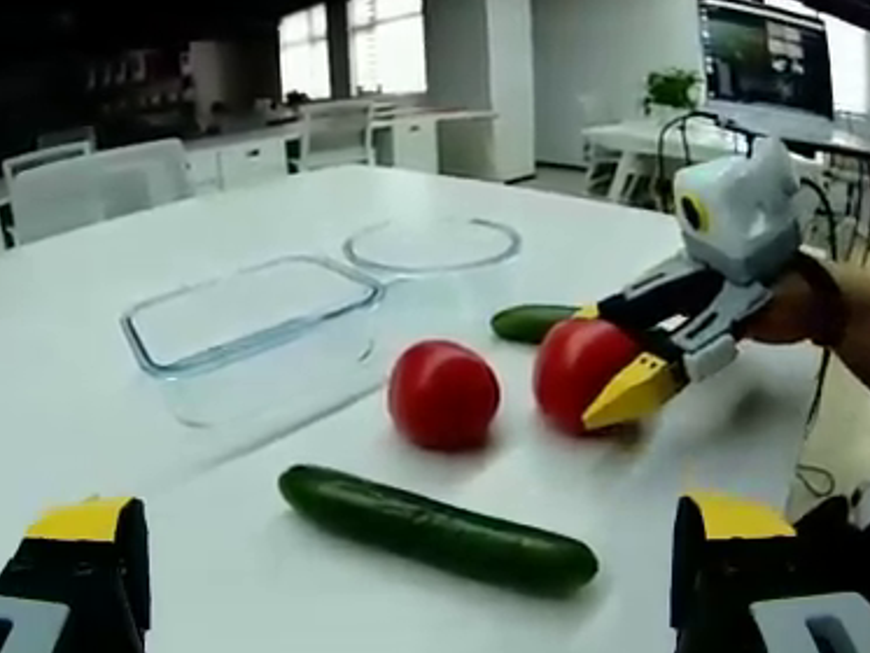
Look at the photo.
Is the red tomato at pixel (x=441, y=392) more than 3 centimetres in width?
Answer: yes
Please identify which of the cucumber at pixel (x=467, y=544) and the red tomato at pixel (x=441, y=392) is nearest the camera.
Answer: the cucumber
